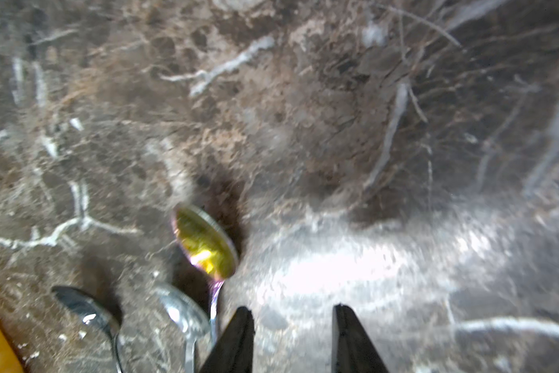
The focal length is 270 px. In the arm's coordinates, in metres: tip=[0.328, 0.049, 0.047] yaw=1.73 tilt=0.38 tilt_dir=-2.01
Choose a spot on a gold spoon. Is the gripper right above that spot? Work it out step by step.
Gold spoon: pixel (206, 244)
Where the gripper would land: (316, 254)
Error right in the image: about -0.052 m
Error up in the image: about 0.004 m
Image right, in the arm's axes = (cos(yaw), sin(yaw)) = (cos(1.73), sin(1.73)) = (-0.159, 0.987)
Image up, in the arm's axes = (-sin(yaw), cos(yaw)) = (-0.987, -0.159)
Move = error right * image right + error up * image up = -0.052 * (-0.159, 0.987) + 0.004 * (-0.987, -0.159) = (0.004, -0.052) m
Goal = tip + move = (0.328, 0.049) + (0.004, -0.052) = (0.332, -0.003) m
Length of the move = sqrt(0.004^2 + (-0.052)^2) = 0.052 m
Lined up (within 0.02 m)? 0.052 >= 0.02, so no
